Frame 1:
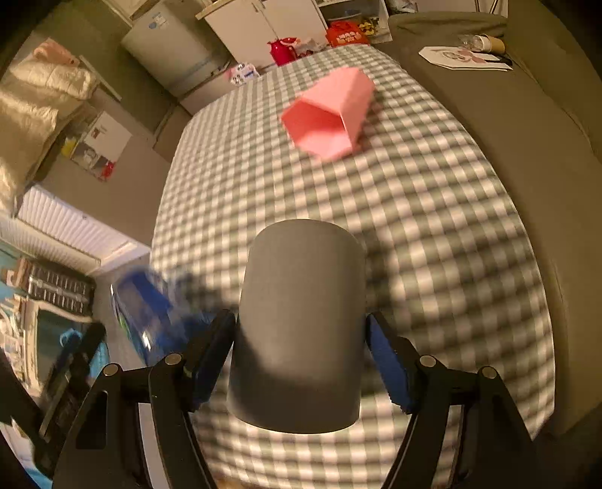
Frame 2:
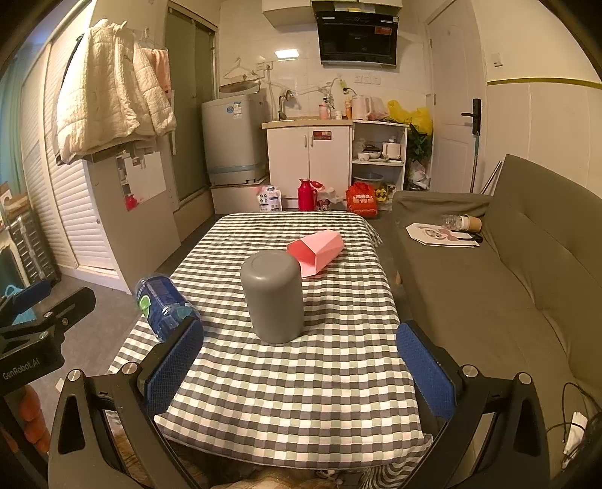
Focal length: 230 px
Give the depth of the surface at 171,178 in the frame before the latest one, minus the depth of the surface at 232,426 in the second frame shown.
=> 144 mm.
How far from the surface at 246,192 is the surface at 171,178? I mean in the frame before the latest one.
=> Approx. 186 mm.
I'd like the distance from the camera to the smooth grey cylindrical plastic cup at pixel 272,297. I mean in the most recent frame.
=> Approx. 238 mm.
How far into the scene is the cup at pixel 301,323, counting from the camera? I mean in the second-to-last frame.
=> Approx. 93 mm.
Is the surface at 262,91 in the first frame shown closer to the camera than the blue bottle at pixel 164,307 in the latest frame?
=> Nope.
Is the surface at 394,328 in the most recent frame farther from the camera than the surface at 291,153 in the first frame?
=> Yep.
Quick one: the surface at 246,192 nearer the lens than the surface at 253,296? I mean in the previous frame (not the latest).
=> Nope.
